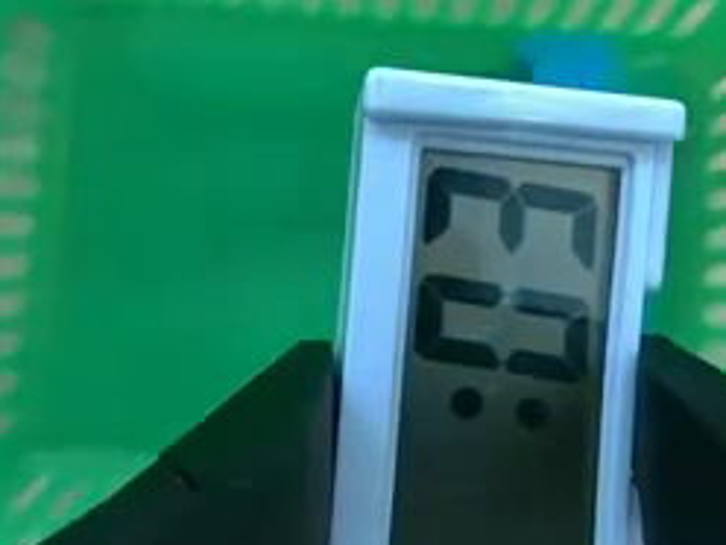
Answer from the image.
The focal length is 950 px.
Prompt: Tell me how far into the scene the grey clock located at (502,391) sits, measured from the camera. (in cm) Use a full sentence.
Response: The z-distance from the camera to the grey clock located at (502,391) is 9.8 cm.

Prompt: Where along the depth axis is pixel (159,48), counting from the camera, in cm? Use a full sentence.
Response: Looking through the camera, pixel (159,48) is about 18.1 cm away.

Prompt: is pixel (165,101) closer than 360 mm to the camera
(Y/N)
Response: Y

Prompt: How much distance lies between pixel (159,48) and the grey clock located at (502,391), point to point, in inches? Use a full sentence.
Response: The 3D distance between pixel (159,48) and the grey clock located at (502,391) comes to 4.4 in.

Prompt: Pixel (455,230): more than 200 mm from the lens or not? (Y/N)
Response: N

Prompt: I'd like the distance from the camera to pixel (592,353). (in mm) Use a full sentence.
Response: The range from the camera to pixel (592,353) is 97 mm.

